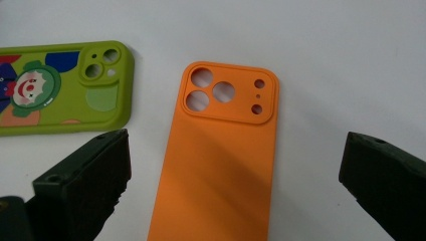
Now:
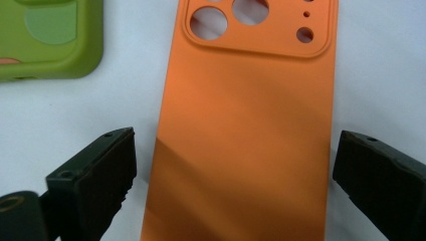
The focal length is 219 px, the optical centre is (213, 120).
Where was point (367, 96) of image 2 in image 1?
[301, 148]
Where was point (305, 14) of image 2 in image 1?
[257, 96]
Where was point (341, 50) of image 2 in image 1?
[284, 117]
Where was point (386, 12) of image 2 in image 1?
[313, 93]
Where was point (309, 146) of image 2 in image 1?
[258, 180]
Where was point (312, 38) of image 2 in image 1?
[261, 111]
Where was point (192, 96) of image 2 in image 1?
[185, 146]
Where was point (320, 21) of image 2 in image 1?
[266, 101]
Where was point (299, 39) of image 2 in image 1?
[253, 112]
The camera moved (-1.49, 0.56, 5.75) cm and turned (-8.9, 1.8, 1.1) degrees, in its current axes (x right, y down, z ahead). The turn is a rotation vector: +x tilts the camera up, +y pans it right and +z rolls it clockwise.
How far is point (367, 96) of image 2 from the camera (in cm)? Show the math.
In image 1: (301, 148)
Lens distortion: small
Corrected for the turn = (301, 148) rotated by (8.9, -1.8, -1.1) degrees = (293, 112)
Shift in x = 293 − 367 = -74 px
Pixels from centre = 293 − 213 = 80 px
Depth = (focal length × move right − pixels from centre × move ahead) / shift = (219 × (-1.49) − 80 × 5.75) / (-74) = (-326.31 − 460) / (-74) = -786.31 / (-74) = 10.6 cm
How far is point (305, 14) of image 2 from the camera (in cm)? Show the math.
In image 1: (257, 96)
Lens distortion: small
Corrected for the turn = (257, 96) rotated by (8.9, -1.8, -1.1) degrees = (250, 60)
Shift in x = 250 − 305 = -55 px
Pixels from centre = 250 − 213 = 37 px
Depth = (focal length × move right − pixels from centre × move ahead) / shift = (219 × (-1.49) − 37 × 5.75) / (-55) = (-326.31 − 212.75) / (-55) = -539.06 / (-55) = 9.8 cm
